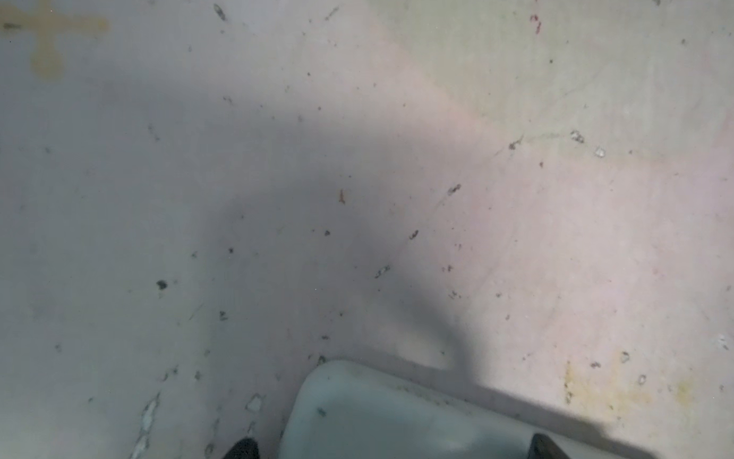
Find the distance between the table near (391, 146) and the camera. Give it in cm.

10.3 cm.

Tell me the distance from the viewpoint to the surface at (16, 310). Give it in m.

0.094 m.

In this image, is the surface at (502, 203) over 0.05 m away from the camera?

Yes.

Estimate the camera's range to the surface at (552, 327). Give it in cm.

11.0 cm.

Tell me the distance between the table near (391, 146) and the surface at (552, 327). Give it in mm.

74 mm.

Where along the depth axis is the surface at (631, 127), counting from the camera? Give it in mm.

111 mm.

